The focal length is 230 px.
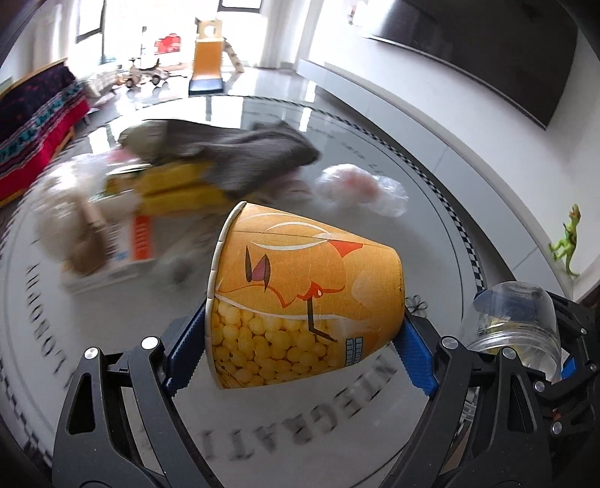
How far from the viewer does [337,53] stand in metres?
1.772

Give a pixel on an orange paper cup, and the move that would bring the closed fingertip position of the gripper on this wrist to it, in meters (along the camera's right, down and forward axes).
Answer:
[308,297], offset (0.003, -0.014, -0.045)

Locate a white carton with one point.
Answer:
(120, 248)

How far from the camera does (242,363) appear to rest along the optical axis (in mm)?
81

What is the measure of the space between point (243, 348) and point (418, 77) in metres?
1.776

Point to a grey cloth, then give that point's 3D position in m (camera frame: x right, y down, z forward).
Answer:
(233, 150), at (-0.060, -0.079, 0.184)

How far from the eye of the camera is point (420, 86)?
116.1 centimetres

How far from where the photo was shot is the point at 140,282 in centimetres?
17.2

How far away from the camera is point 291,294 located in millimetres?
86

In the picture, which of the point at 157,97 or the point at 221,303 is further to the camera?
the point at 157,97

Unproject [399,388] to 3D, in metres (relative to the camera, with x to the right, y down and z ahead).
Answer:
(0.087, 0.130, 0.161)

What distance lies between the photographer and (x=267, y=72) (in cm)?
267.7

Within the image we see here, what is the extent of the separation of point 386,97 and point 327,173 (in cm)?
133.0

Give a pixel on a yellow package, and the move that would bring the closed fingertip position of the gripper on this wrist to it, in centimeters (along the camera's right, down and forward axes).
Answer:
(176,183), offset (-10.9, -8.5, 4.6)

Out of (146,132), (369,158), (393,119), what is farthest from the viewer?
(393,119)

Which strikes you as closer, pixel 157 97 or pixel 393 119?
pixel 393 119

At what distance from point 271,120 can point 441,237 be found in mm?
396

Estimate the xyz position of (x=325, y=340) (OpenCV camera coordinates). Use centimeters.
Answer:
(0.9, 3.8, 8.3)

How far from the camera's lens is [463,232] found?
33.8 centimetres

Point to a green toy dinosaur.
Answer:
[568,240]

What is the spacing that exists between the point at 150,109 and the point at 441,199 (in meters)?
0.683

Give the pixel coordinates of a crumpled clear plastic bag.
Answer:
[360,188]

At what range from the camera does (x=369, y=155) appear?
1.392 feet
